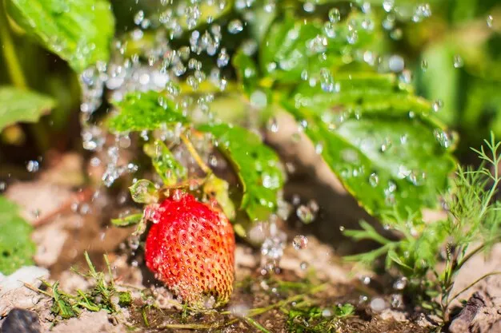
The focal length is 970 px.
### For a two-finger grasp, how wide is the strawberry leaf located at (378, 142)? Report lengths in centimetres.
Around 4.3cm.

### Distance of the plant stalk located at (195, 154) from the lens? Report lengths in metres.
Around 0.336m.

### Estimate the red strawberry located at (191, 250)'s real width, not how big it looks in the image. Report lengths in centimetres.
Around 2.9cm.

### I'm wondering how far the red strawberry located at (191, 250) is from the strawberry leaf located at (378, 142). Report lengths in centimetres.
Around 9.7cm.

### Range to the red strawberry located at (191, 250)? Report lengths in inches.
Around 12.0in.

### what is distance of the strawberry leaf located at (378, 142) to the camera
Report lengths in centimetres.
Around 36.7cm.

